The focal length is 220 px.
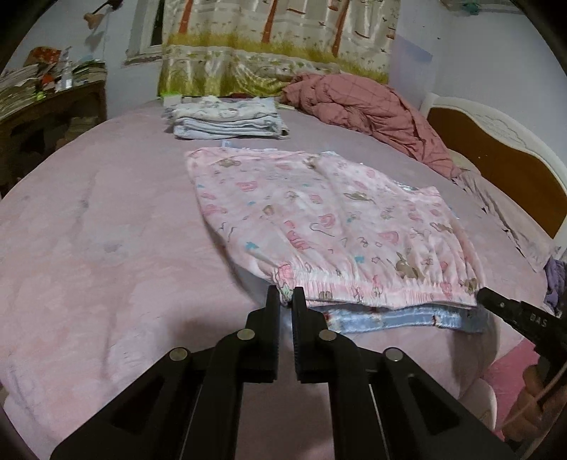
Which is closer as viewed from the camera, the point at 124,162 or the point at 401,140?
the point at 124,162

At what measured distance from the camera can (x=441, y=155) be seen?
2.473 feet

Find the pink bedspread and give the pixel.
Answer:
[89, 248]

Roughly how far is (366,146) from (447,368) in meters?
0.779

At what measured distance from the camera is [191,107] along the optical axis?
1.417ft

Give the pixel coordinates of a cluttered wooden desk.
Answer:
(46, 103)

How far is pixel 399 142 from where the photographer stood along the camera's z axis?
86.1cm

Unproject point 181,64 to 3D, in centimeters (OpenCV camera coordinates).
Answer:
(-54.6, -93.8, 81.1)

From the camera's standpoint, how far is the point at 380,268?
0.192 m

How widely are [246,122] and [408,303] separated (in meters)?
0.513

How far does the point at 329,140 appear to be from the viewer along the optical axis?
0.662 meters

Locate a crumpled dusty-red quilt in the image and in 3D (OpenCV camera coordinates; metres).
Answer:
(372, 110), at (0.453, -0.633, 0.888)

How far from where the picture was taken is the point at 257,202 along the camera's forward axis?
26.9cm

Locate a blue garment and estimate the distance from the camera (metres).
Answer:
(400, 320), 0.178 metres

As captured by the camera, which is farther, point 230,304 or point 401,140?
point 401,140

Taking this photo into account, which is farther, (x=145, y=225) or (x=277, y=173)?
(x=277, y=173)

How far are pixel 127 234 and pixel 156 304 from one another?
106 millimetres

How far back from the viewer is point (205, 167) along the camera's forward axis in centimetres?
34.9

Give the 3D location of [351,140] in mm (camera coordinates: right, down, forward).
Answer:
(261, -364, 740)

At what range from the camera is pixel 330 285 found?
0.542 feet

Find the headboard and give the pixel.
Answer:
(496, 166)

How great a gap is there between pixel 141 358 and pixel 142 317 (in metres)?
0.037
